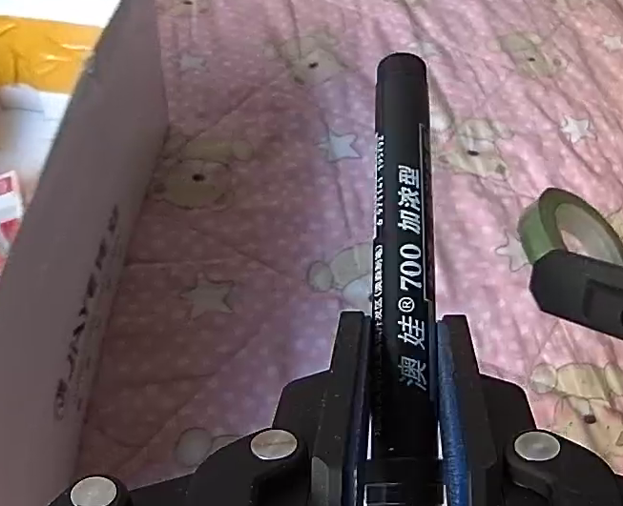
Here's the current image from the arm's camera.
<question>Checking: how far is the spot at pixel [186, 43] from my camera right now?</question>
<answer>Its depth is about 16.0 inches.</answer>
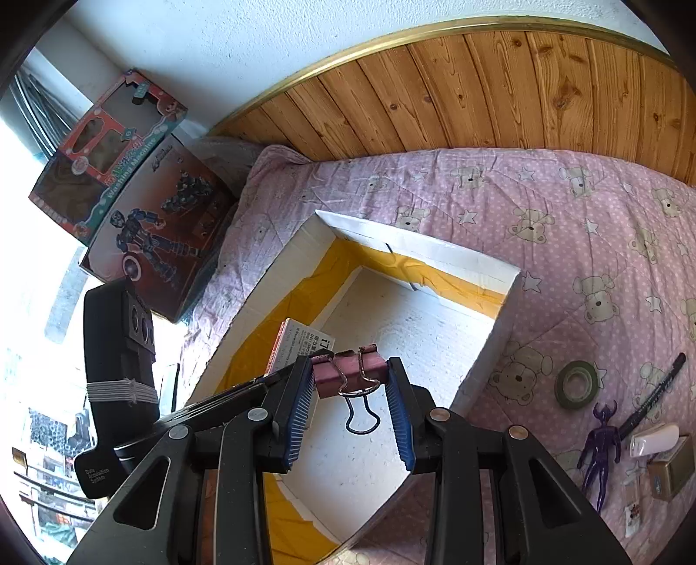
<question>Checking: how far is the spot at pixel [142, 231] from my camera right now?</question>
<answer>Its depth is about 20.7 inches.</answer>
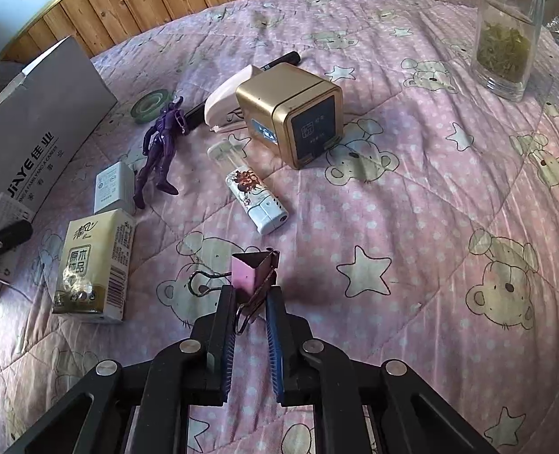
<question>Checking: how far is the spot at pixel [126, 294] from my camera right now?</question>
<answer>Its depth is about 6.0 inches.</answer>
